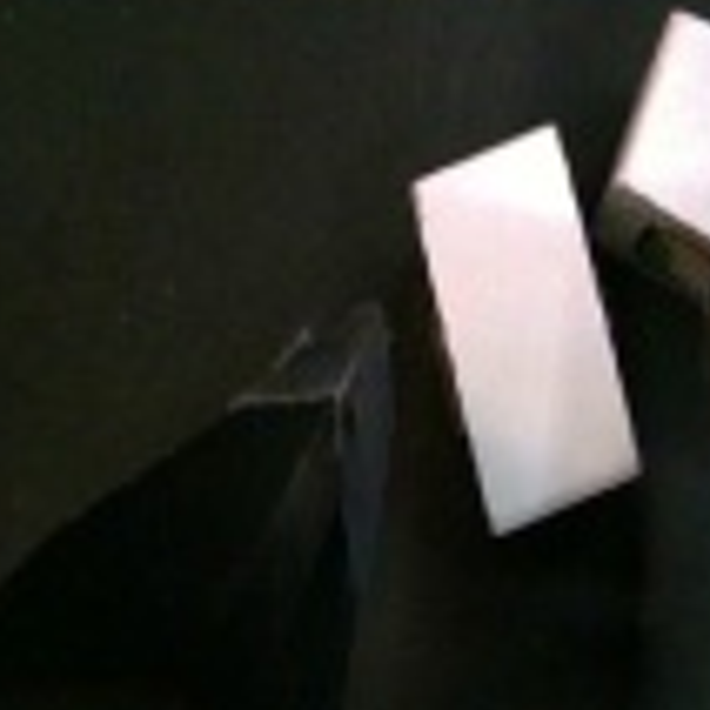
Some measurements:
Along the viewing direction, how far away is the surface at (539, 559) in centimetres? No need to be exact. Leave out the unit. 21
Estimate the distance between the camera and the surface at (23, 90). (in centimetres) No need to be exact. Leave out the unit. 23
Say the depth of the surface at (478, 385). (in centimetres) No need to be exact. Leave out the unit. 18
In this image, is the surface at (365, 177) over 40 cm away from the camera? No.
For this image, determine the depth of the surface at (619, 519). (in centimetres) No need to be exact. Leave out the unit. 21
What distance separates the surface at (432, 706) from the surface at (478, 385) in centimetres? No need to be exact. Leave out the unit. 6
